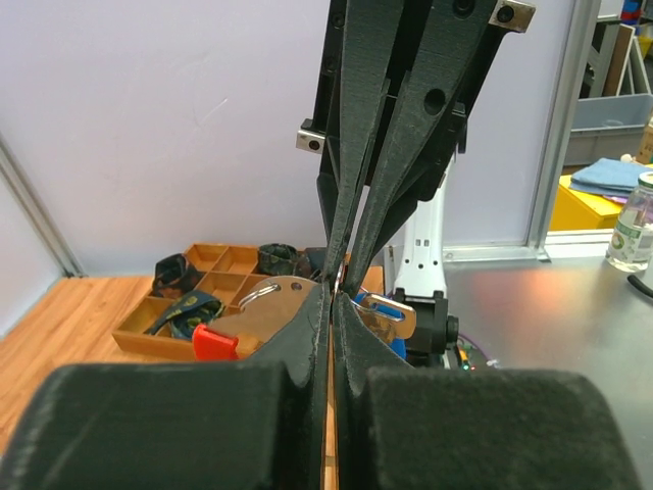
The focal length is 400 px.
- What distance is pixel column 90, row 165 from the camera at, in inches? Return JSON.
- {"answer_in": 30.5}
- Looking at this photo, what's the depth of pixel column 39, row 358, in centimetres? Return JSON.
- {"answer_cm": 68.1}
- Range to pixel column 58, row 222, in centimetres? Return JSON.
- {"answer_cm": 85.6}
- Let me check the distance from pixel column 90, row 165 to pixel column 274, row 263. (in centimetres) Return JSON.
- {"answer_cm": 42.2}
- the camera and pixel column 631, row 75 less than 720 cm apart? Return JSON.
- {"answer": true}
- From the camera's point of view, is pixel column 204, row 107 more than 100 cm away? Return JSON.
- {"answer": false}
